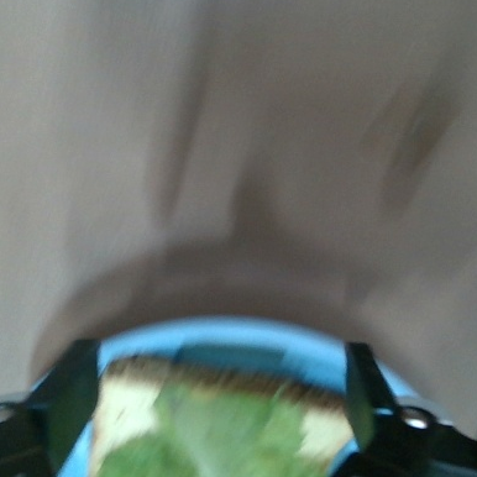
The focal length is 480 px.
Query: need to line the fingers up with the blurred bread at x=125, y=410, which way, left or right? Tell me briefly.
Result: It's left for the blurred bread at x=125, y=410.
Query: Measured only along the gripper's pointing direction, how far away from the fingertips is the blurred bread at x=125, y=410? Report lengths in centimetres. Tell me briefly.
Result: Still 1.7 cm.
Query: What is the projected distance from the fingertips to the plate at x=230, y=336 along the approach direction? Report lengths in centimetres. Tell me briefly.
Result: 1.3 cm from the fingertips.
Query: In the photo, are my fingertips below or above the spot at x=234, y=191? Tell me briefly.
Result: The fingertips appear below the spot at x=234, y=191 in the photo.
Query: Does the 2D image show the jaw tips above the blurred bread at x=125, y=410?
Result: Yes.
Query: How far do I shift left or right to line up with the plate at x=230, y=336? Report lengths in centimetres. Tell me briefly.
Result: 0.1 cm to the right to line up with the plate at x=230, y=336.
